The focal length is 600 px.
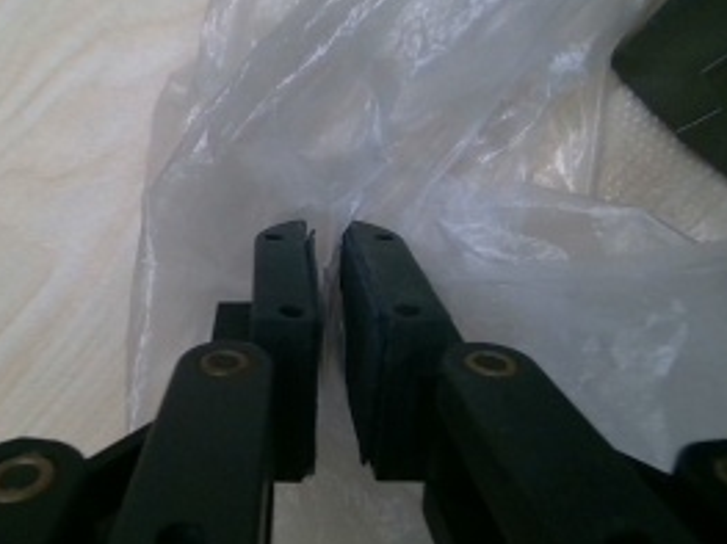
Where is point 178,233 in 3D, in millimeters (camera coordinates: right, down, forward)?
(-35, -7, 109)

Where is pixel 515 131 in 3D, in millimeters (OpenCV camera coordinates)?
(25, -24, 106)

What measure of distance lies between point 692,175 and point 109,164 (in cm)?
10.8

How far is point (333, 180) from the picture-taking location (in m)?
0.11

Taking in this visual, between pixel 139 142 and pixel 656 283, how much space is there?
99mm

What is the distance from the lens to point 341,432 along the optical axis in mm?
104

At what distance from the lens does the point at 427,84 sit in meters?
0.11

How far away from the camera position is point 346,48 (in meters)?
0.11

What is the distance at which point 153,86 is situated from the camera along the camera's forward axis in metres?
0.12

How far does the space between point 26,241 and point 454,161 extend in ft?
0.30

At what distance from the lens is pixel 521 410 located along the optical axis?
0.07 metres

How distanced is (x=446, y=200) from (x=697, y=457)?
0.06 metres

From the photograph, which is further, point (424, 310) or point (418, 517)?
point (418, 517)

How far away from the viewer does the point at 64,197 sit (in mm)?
121

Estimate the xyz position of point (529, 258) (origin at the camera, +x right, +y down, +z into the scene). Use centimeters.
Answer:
(2.8, -0.2, 10.7)

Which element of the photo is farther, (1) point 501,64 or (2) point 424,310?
(1) point 501,64

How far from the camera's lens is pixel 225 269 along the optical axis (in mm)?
110

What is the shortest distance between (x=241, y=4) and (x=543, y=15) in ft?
0.17

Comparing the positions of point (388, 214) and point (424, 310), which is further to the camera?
point (388, 214)

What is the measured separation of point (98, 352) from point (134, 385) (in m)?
0.01

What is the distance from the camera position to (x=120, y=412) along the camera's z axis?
0.392 feet
